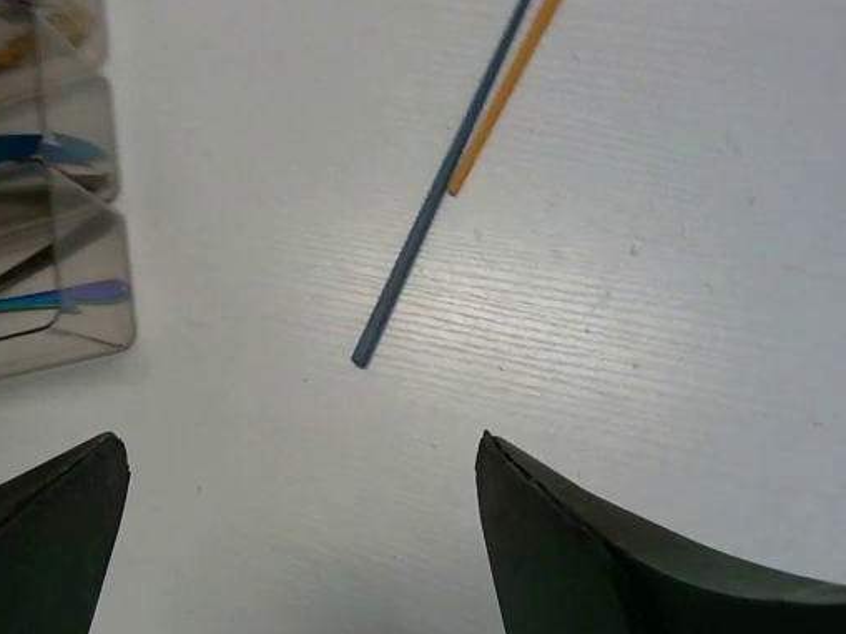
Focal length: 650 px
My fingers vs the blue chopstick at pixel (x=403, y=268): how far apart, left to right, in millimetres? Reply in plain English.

The side offset from the fingertips to the blue chopstick at pixel (x=403, y=268) works out to 39 millimetres to the right.

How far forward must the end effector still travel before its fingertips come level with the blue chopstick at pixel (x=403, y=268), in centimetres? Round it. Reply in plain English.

The forward distance from the fingertips along the gripper's axis to the blue chopstick at pixel (x=403, y=268) is 14 centimetres.

